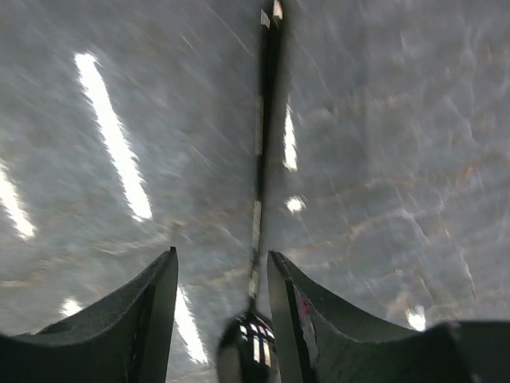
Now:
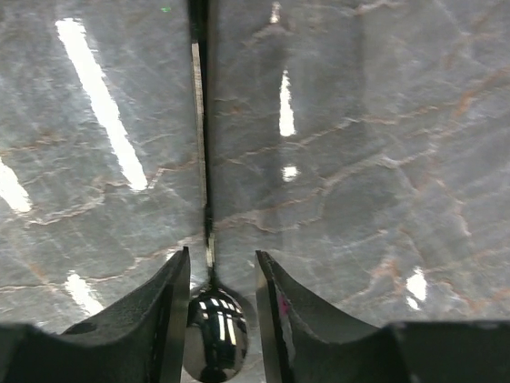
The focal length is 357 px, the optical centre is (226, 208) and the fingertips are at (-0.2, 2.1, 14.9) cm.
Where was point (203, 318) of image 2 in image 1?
[241, 340]
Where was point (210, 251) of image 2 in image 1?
[252, 283]
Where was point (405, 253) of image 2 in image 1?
[417, 290]
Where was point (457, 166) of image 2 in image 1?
[461, 219]
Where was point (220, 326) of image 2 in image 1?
[255, 348]
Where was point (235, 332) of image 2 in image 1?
[270, 355]
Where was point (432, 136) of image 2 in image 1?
[441, 195]
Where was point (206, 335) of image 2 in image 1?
[243, 356]
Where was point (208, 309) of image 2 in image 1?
[247, 333]
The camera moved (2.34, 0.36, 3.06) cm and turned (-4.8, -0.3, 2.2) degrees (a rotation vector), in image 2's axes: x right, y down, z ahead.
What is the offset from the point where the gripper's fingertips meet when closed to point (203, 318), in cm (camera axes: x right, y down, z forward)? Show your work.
Same point in image 1: (241, 340)
Lens distortion: small
Without the rotation = (241, 340) rotated by (4.8, 0.3, -2.2) degrees = (247, 306)
Parallax in x = 247 − 203 = 44 px
Pixels from centre = 247 − 226 = 21 px
Depth = (focal length × move right − pixels from centre × move ahead) ÷ parallax = (357 × 2.34 − 21 × 3.06) ÷ 44 = (835.38 − 64.26) ÷ 44 = 771.12 ÷ 44 = 17.5 cm
Right of the camera = (x − centre x) × depth ÷ focal length = (203 − 226) × 17.5 ÷ 357 = -1.1 cm
Down from the camera = (y − centre y) × depth ÷ focal length = (318 − 208) × 17.5 ÷ 357 = 5.4 cm
From the fingertips = (right, down, depth) − fingertips = (-1.1, 5.4, 17.5) − (-0.2, 2.1, 14.9) = (-0.9, 3.3, 2.6) cm
Between the fingers? no
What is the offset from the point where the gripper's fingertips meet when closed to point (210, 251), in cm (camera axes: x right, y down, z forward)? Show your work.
Same point in image 1: (252, 283)
Lens distortion: small
Without the rotation = (252, 283) rotated by (4.8, 0.3, -2.2) degrees = (256, 251)
Parallax in x = 256 − 210 = 46 px
Pixels from centre = 256 − 226 = 30 px
Depth = (focal length × move right − pixels from centre × move ahead) ÷ parallax = (357 × 2.34 − 30 × 3.06) ÷ 46 = (835.38 − 91.8) ÷ 46 = 743.58 ÷ 46 = 16.2 cm
Right of the camera = (x − centre x) × depth ÷ focal length = (210 − 226) × 16.2 ÷ 357 = -0.7 cm
Down from the camera = (y − centre y) × depth ÷ focal length = (251 − 208) × 16.2 ÷ 357 = 2.0 cm
From the fingertips = (right, down, depth) − fingertips = (-0.7, 2.0, 16.2) − (-0.2, 2.1, 14.9) = (-0.5, -0.1, 1.3) cm
Between the fingers? maybe
